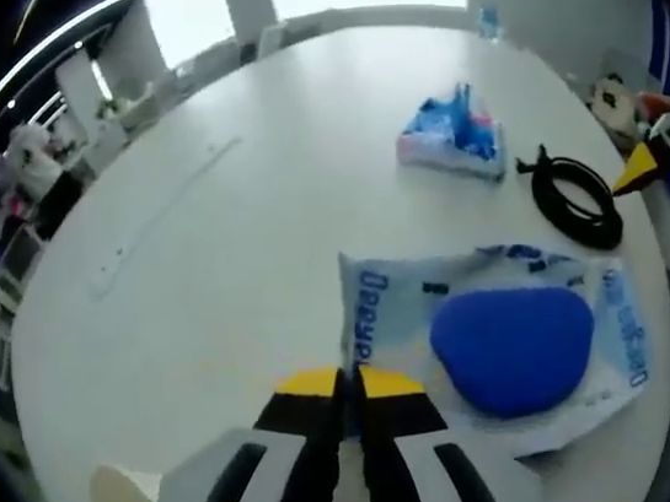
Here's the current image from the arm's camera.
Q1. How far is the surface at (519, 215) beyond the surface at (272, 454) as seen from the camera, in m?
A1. Approximately 0.121m.

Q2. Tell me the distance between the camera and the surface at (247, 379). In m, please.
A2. 0.138m from the camera.

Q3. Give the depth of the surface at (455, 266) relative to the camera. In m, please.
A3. It's roughly 0.146m from the lens.

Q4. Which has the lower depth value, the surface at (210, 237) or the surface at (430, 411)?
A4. Should be the surface at (430, 411).

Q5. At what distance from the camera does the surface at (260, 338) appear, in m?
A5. I'd say 0.154m.

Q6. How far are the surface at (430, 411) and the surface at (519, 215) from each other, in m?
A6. Around 0.178m.

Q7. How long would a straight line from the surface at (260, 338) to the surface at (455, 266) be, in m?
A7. That's roughly 0.129m.

